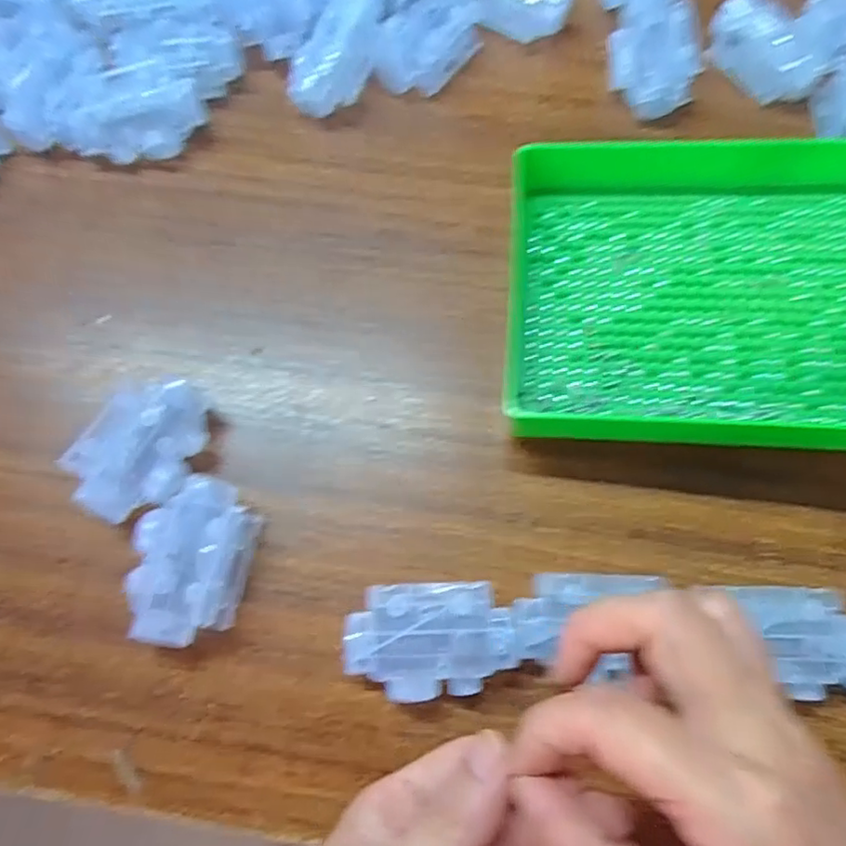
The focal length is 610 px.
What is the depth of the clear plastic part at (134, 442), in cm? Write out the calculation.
Edges: (194, 385), (85, 510)
Real size ≈ 7.7 cm
Size in the image = √((194 - 85)² + (510 - 385)²) = 166 px
Depth = focal length × real size / size in the image = 610 × 7.7 / 166 = 28.3 cm
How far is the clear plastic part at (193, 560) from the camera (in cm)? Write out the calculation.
Edges: (192, 475), (192, 643)
Real size ≈ 7.3 cm
Size in the image = 643 - 475 = 168 px
Depth = focal length × real size / size in the image = 610 × 7.3 / 168 = 26.5 cm
